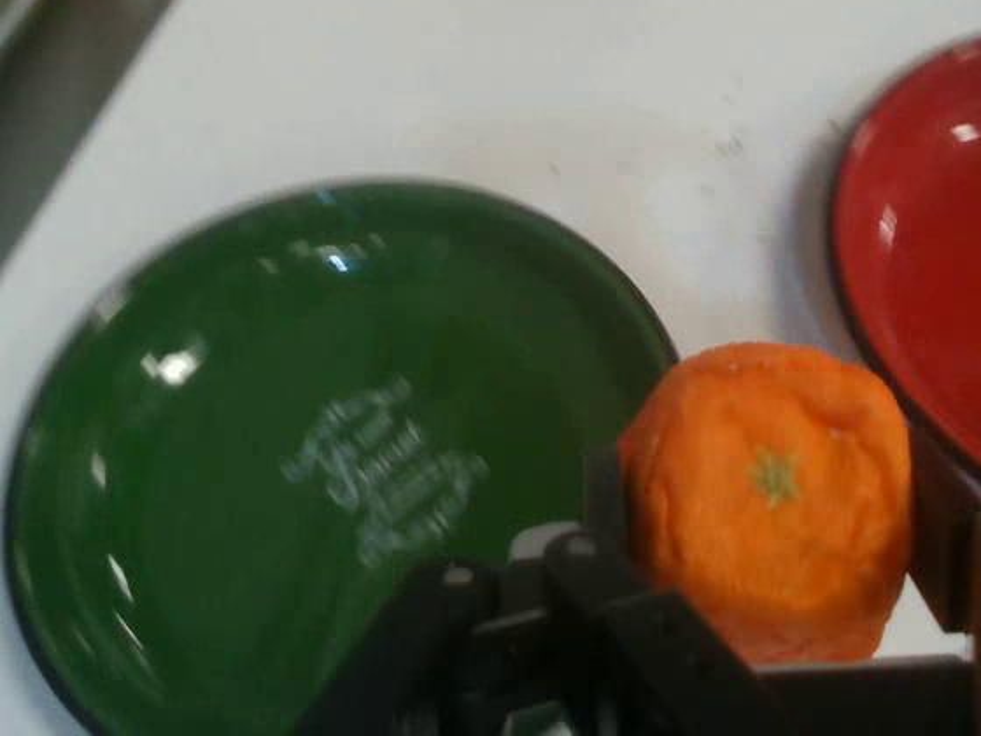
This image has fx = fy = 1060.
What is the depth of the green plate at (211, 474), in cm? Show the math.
Physical size ~ 22.2 cm
Opposite edges: (26, 639), (572, 233)
Size in the image = sqrt((572 - 26)**2 + (639 - 233)**2) = 680 px
Distance = focal length * physical size / size in the image = 1060 * 22.2 / 680 = 34.6 cm
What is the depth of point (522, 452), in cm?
37.9
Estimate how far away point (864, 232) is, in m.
0.419
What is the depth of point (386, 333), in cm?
40.3
